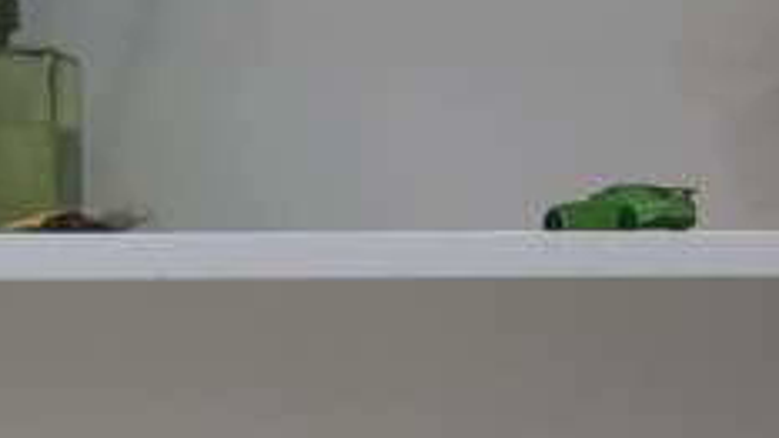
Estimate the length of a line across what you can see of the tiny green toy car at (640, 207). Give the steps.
Actual size ≈ 7.3 cm
Opposite edges: (549, 207), (693, 207)
Apparent size = 693 - 549 = 144 px
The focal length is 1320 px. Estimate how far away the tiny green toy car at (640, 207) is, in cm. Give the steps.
Distance from the camera = focal length × actual size / apparent size = 1320 × 7.3 / 144 = 66.9 cm
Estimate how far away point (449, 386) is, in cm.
77.6
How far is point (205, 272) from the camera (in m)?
0.517
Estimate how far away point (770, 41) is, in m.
0.774
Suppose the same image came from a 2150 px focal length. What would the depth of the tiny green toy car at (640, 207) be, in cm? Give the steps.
Distance from the camera = focal length × actual size / apparent size = 2150 × 7.3 / 144 = 109.0 cm
